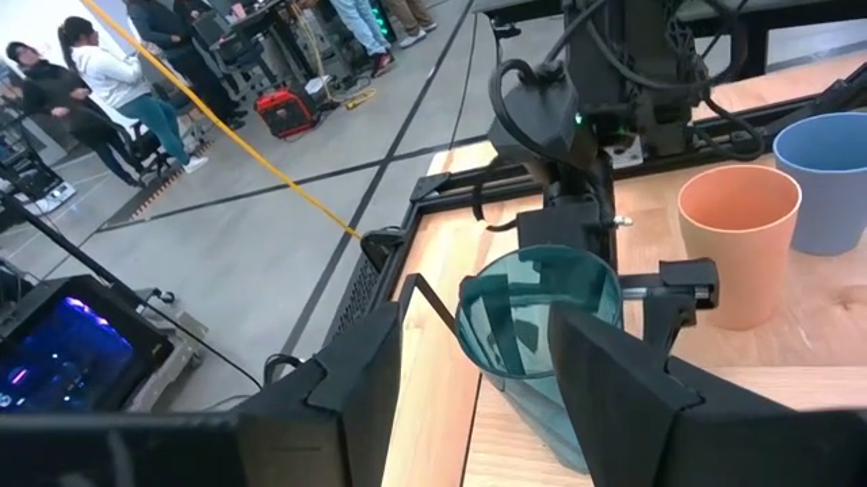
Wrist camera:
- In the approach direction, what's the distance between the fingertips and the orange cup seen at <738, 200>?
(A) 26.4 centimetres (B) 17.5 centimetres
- (A)
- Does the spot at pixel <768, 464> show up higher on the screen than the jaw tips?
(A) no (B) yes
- (A)
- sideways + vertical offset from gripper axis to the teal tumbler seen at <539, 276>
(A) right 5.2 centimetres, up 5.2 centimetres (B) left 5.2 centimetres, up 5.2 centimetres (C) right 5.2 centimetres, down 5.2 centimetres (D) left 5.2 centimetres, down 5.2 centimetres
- (C)
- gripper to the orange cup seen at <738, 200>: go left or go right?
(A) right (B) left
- (A)
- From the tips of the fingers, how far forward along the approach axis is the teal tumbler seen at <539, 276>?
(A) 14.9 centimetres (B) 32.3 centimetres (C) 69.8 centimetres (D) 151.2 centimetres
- (A)
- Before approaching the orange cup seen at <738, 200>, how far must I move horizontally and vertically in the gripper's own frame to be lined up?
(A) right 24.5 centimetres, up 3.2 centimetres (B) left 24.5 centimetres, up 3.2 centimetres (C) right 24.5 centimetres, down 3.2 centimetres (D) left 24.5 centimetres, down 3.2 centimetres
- (C)
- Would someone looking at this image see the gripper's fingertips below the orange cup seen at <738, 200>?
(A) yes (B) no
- (A)
